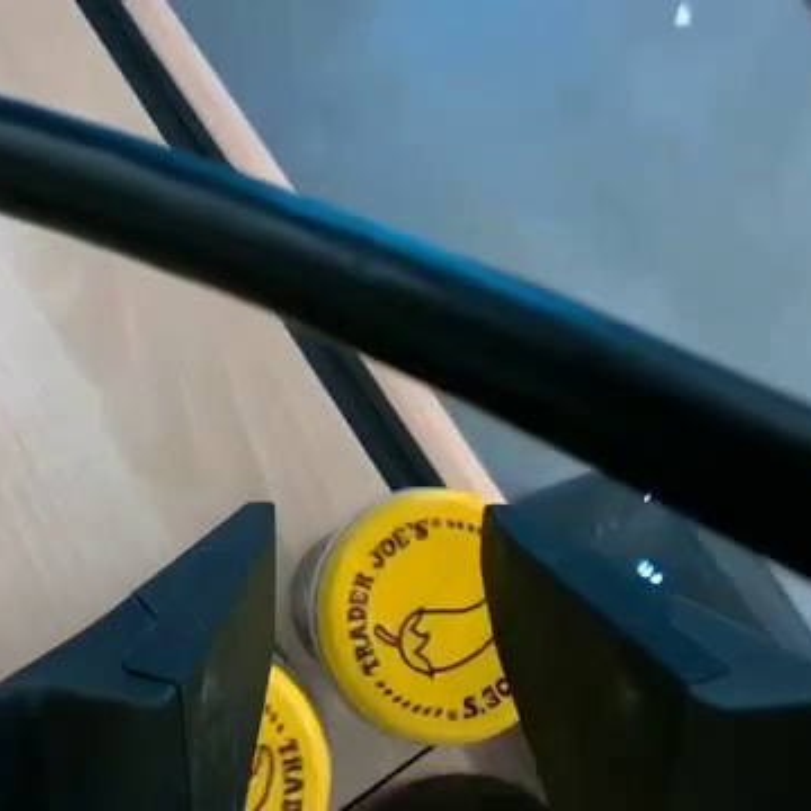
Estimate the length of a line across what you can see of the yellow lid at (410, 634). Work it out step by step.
Actual size ≈ 4.6 cm
Edge pixels: (390, 498), (426, 741)
Apparent size = √((426 − 390)² + (741 − 498)²) = 246 px
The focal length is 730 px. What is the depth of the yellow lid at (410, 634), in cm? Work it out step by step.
Distance from the camera = focal length × actual size ÷ apparent size = 730 × 4.6 ÷ 246 = 13.7 cm
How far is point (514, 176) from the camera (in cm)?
124.5
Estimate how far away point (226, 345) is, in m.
0.262
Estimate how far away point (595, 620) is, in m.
0.071
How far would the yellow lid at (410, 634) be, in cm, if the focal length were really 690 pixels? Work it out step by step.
Distance from the camera = focal length × actual size ÷ apparent size = 690 × 4.6 ÷ 246 = 12.9 cm
